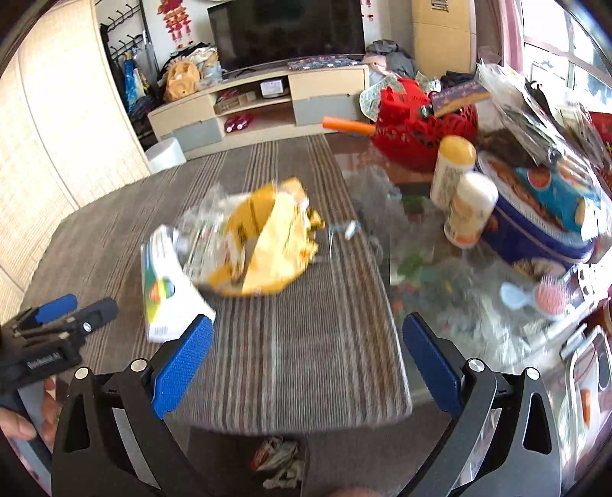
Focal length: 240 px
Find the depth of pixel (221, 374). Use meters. roughly 0.186 m
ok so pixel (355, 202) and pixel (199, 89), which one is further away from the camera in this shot pixel (199, 89)
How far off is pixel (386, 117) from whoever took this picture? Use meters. roughly 0.338 m
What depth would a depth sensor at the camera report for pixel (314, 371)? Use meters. roughly 0.181 m
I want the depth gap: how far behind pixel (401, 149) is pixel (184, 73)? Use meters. roughly 0.744 m
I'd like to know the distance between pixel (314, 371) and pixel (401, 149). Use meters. roughly 0.307 m
